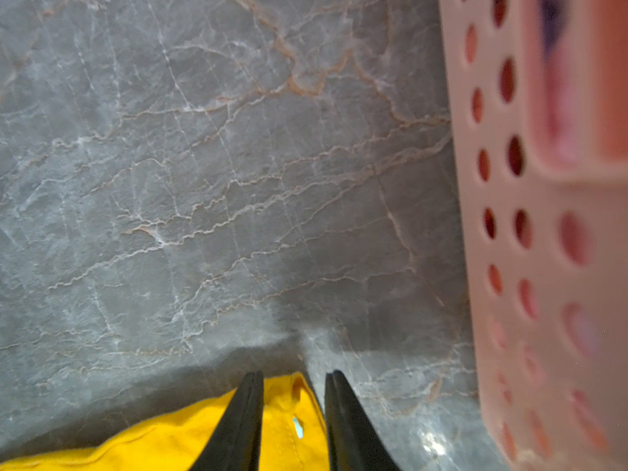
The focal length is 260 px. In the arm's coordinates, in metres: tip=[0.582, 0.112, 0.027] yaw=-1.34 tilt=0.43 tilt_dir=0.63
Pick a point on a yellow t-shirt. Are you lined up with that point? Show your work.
Yellow t-shirt: at (163, 444)
Going straight down, the gripper lands at: (302, 361)
Offset right in the image ≈ -0.063 m
Offset up in the image ≈ -0.042 m
Image right, in the arm's axes = (cos(yaw), sin(yaw)) = (cos(-1.34), sin(-1.34)) = (0.229, -0.973)
Image up, in the arm's axes = (-sin(yaw), cos(yaw)) = (0.973, 0.229)
Move = offset right * image right + offset up * image up = -0.063 * (0.229, -0.973) + (-0.042) * (0.973, 0.229) = (-0.055, 0.052) m
New position = tip + move = (0.582, 0.112) + (-0.055, 0.052) = (0.527, 0.164) m
Distance to move = sqrt((-0.055)^2 + 0.052^2) = 0.076 m
Lined up (within 0.02 m)? 0.076 >= 0.02, so no
